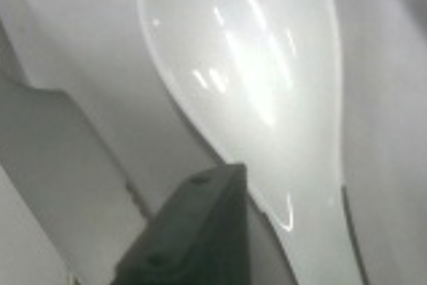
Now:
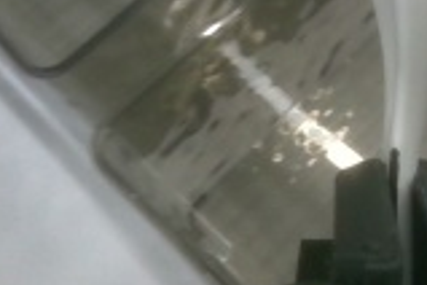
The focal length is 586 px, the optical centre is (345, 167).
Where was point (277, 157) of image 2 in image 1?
out of view
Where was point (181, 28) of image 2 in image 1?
out of view
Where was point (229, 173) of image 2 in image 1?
out of view
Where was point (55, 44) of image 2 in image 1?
out of view
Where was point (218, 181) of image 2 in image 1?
out of view
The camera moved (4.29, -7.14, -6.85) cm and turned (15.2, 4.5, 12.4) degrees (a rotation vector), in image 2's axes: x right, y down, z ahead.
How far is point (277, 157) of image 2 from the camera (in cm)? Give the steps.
Match in image 1: out of view, so can't triangulate
Estimated depth ≈ 24.0 cm
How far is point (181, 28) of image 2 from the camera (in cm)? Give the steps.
Match in image 1: out of view, so can't triangulate
Estimated depth ≈ 19.6 cm
